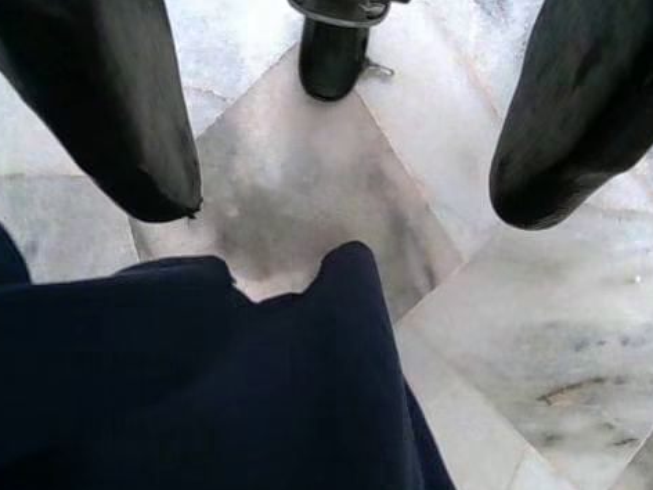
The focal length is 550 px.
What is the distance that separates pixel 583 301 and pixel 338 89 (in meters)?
0.371

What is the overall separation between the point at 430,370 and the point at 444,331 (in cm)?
4.8

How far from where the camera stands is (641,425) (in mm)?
665

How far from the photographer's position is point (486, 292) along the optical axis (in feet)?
2.088

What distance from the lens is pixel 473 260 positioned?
63.1cm

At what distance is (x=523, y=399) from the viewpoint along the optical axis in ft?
2.143

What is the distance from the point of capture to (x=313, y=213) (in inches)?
24.27

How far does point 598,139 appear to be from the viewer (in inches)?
2.77

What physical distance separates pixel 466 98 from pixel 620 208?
219mm

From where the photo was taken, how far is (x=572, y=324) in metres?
0.646

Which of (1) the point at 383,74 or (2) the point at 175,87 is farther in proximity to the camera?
(1) the point at 383,74

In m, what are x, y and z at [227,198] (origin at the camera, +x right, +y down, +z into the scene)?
(-0.108, -0.051, 0.611)

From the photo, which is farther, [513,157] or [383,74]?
[383,74]

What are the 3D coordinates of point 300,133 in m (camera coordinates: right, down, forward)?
(-0.028, -0.122, 0.608)

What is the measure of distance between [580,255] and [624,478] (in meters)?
0.286

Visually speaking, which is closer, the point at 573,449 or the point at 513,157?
the point at 513,157

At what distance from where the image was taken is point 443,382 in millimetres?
645

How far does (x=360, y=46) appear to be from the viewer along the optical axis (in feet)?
1.867

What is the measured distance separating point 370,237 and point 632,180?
30.8 cm

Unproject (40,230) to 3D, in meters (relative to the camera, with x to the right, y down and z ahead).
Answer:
(-0.308, -0.016, 0.606)

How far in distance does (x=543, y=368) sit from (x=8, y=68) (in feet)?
2.213
